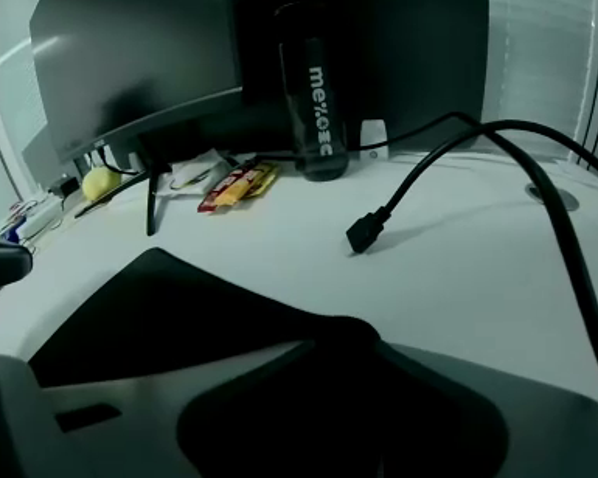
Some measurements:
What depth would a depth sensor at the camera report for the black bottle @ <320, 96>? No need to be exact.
Seen from the camera, the black bottle @ <320, 96> lies at a depth of 23 centimetres.

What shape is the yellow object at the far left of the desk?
Round, like a ball

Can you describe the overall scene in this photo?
A white desk has dark monitors along the back, with a black bottle with pale lettering in front of them. A few colourful packets lie near the monitor stand, and a black cable arches over the right side of the desk. Dark gripper parts fill the bottom of the view, and there are window blinds in the background.

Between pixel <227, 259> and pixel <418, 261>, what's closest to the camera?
Between pixel <227, 259> and pixel <418, 261>, the one more in the foreground is pixel <418, 261>.

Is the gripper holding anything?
Nothing that can be seen

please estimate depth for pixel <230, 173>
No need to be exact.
Along the camera's viewing axis, pixel <230, 173> is 33 centimetres out.

